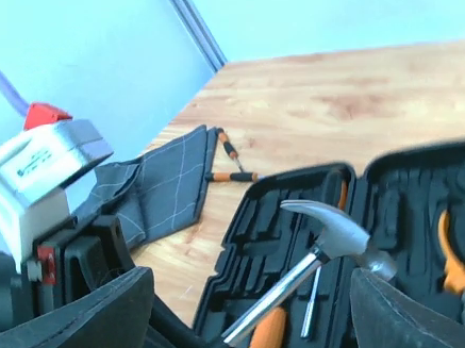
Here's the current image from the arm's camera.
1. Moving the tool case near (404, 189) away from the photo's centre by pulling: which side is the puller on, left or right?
right
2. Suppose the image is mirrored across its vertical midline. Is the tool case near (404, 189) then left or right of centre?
left
